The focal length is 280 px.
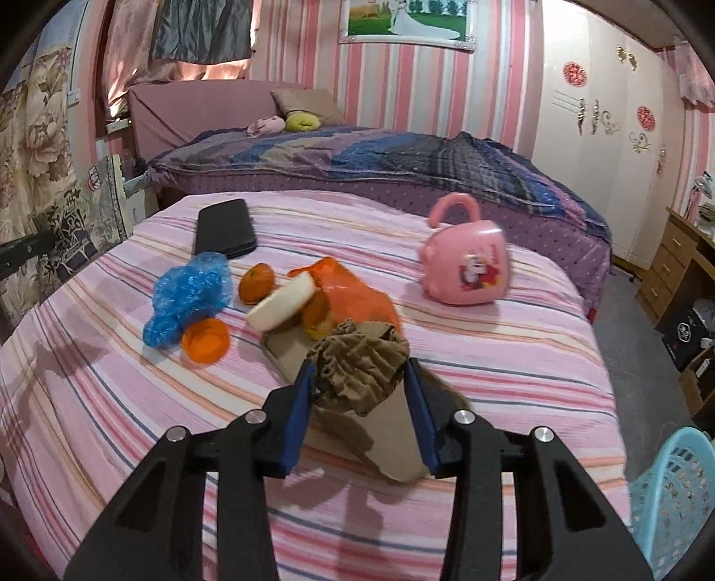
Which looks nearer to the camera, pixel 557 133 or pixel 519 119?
pixel 557 133

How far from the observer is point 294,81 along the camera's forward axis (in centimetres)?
227.6

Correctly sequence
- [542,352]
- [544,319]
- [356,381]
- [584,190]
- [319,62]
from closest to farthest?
[356,381] < [542,352] < [544,319] < [584,190] < [319,62]

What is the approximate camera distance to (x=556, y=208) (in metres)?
0.639

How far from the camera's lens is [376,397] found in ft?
0.361

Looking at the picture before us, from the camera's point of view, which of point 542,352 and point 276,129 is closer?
point 542,352

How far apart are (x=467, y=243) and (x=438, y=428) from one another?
7.11 inches

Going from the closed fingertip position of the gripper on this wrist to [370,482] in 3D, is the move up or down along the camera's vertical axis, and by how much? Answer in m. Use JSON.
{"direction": "down", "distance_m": 0.067}

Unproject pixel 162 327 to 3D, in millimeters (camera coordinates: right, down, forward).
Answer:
(-156, 27, 179)

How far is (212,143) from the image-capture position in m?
1.204

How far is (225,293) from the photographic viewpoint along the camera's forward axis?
0.750 ft

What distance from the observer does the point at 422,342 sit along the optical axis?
0.212 m

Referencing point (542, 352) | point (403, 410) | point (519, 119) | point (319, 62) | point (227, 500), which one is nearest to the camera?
point (227, 500)

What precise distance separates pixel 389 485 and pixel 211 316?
0.612ft

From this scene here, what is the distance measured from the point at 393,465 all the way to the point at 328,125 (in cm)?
247.7

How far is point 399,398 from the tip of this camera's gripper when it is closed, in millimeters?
56

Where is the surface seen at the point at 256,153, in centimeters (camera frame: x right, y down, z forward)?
(-41.3, -56.4, 95.9)

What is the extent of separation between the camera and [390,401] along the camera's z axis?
0.166 metres

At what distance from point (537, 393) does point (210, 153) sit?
140.5 centimetres

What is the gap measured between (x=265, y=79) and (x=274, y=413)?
2864 millimetres

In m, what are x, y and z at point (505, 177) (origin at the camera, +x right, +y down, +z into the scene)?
(0.481, -0.379, 0.753)

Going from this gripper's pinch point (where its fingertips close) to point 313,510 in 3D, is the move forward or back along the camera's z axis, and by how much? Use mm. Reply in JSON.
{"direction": "back", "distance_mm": 19}

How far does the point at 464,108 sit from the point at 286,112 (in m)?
1.635

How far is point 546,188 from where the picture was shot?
28.64 inches

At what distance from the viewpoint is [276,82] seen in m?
1.954

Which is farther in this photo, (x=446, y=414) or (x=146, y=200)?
(x=146, y=200)

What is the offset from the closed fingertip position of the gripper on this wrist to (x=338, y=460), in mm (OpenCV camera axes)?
(-12, 58, 6)
